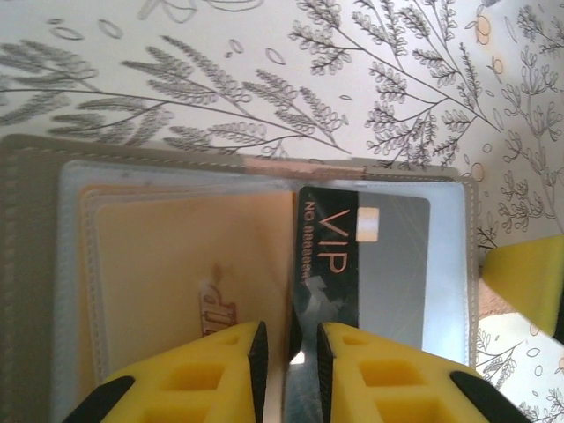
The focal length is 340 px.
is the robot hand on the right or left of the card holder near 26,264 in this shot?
right

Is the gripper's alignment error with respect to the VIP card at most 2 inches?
yes

